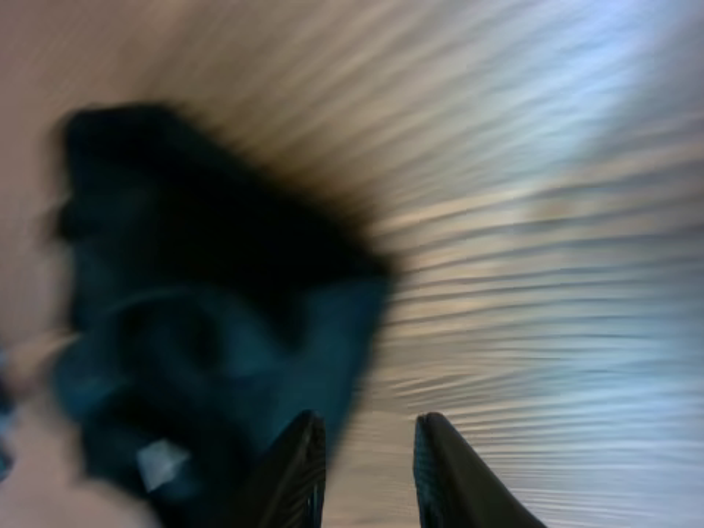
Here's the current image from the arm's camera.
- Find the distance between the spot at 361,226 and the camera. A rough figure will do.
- It's 194 millimeters away.
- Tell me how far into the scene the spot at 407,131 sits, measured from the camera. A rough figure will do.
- The camera is 167 millimeters from the spot at 407,131.
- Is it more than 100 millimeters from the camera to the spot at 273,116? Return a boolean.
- true
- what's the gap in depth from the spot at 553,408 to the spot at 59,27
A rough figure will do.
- 72 millimeters farther.
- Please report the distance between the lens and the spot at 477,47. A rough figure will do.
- 143 millimeters from the camera.
